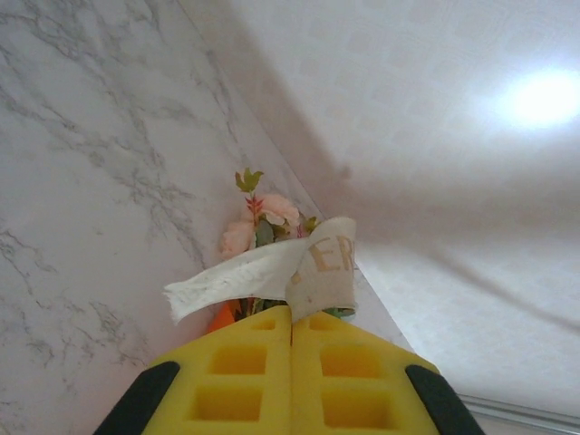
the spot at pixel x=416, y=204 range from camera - 20.1 inches.
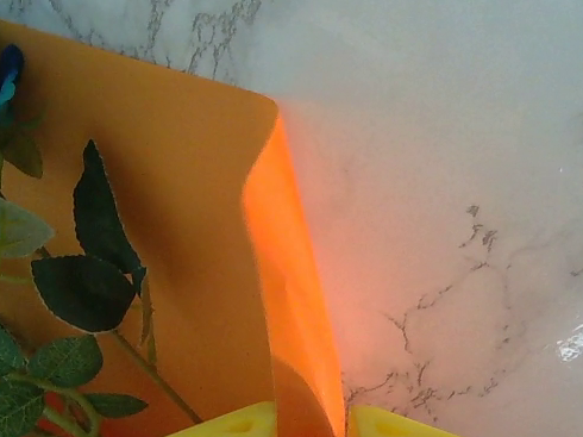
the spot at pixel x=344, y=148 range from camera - 5.7 inches.
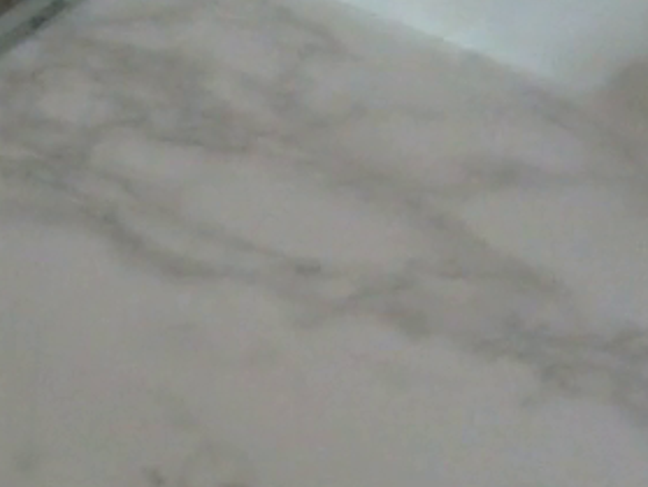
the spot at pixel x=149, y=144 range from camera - 13.6 inches.
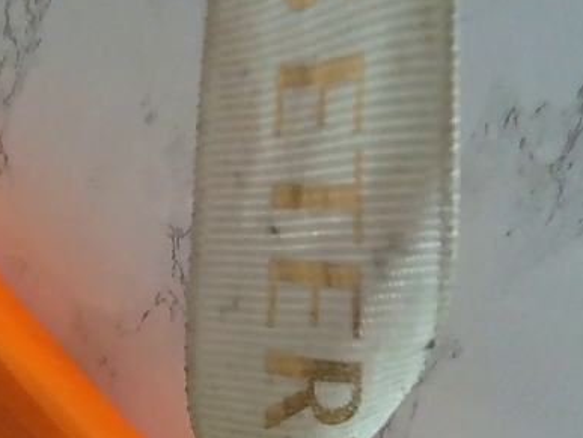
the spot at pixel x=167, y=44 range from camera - 6.8 inches.
